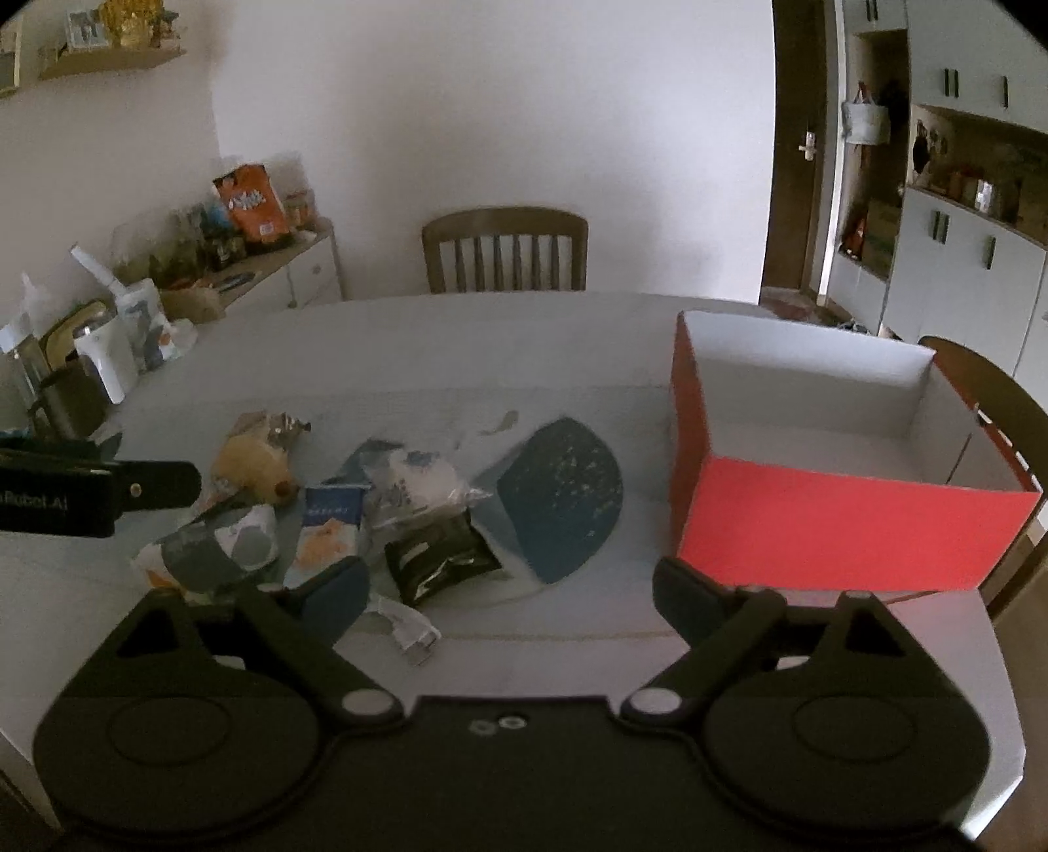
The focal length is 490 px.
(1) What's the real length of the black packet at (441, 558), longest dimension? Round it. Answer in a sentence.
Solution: Judging from the image, the black packet at (441, 558) is about 0.07 meters long.
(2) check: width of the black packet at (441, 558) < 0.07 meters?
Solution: yes
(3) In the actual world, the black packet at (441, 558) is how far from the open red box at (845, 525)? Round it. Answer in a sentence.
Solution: Taking depth into account, the black packet at (441, 558) and the open red box at (845, 525) are 0.26 meters apart.
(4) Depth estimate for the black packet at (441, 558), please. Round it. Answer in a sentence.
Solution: Looking through the camera, the black packet at (441, 558) is about 0.31 meters away.
